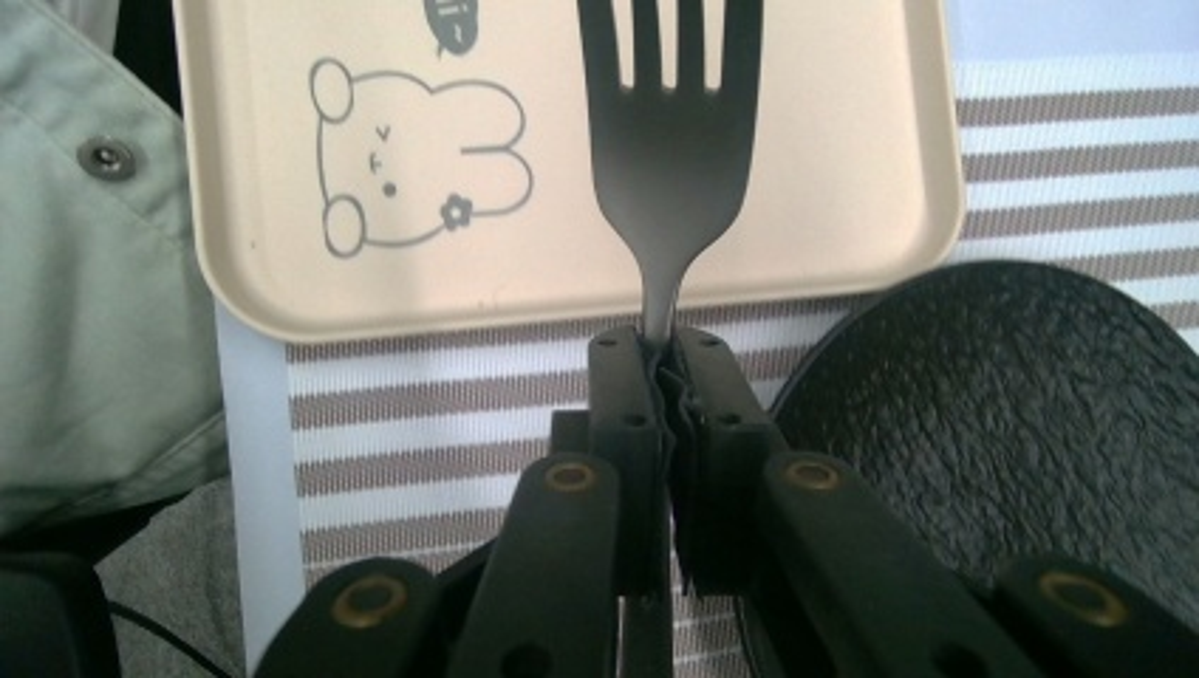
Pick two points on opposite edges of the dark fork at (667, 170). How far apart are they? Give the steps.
Actual span ~ 2.5 cm
Edges: (592, 170), (747, 170)
Apparent span = 747 - 592 = 155 px
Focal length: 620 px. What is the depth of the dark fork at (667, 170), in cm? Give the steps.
Depth = focal length * actual span / apparent span = 620 * 2.5 / 155 = 10.0 cm
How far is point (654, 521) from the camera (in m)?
0.08
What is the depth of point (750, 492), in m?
0.08
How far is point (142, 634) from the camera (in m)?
0.85
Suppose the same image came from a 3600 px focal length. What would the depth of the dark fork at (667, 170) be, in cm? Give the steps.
Depth = focal length * actual span / apparent span = 3600 * 2.5 / 155 = 58.1 cm
